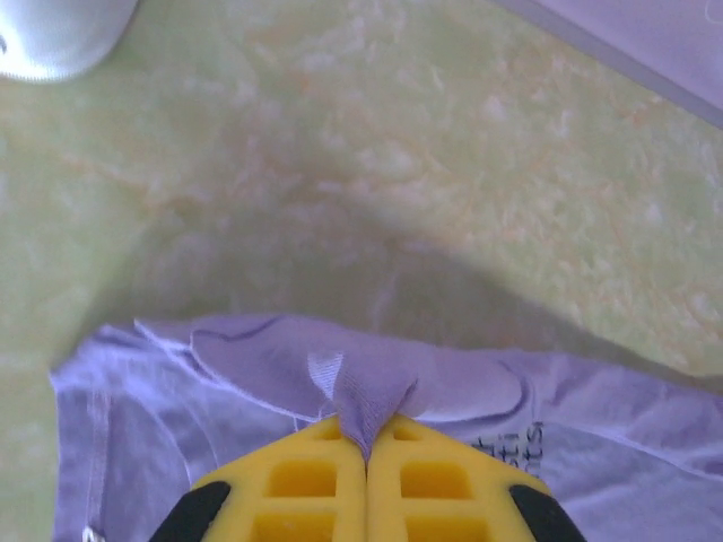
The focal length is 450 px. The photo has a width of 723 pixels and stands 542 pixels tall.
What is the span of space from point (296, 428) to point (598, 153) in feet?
1.068

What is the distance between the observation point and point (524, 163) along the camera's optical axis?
1.110ft

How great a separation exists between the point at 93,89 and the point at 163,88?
0.112ft

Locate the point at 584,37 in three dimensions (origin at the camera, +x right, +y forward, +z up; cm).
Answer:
(19.3, 38.1, 20.2)

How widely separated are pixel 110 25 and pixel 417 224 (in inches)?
7.91

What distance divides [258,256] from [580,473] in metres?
0.280

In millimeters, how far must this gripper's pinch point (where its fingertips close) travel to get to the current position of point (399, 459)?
25

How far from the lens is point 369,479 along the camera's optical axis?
6.6cm

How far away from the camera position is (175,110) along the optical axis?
9.64 inches

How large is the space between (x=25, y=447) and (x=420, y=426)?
21.4 cm

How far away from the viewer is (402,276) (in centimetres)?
28.9

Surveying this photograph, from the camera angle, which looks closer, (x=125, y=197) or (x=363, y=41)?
(x=125, y=197)

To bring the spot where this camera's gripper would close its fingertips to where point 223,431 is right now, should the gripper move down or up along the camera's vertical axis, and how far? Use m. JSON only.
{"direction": "down", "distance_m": 0.056}

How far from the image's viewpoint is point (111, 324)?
22.3 cm

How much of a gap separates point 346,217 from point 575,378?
19.8 cm

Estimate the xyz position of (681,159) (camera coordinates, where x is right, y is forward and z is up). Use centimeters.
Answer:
(30.2, 41.4, 10.4)

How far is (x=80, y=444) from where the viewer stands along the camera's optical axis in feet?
0.698

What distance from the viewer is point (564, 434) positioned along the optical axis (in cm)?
32.1

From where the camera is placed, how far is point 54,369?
0.212 m

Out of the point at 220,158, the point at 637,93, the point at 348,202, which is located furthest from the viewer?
the point at 637,93

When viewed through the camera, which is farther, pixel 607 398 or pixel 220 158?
pixel 607 398

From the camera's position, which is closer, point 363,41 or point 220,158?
point 220,158

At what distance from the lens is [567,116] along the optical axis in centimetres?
36.1

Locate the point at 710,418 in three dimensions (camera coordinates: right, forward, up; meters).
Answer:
(0.293, 0.369, -0.124)

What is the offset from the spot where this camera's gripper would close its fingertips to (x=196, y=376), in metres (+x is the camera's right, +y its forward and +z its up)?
(-0.086, 0.133, -0.025)

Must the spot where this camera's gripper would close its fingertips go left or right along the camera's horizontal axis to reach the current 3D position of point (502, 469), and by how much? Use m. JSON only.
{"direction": "right", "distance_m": 0.021}

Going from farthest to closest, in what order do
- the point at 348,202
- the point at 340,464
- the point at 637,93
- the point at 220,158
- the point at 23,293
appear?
the point at 637,93
the point at 348,202
the point at 220,158
the point at 23,293
the point at 340,464
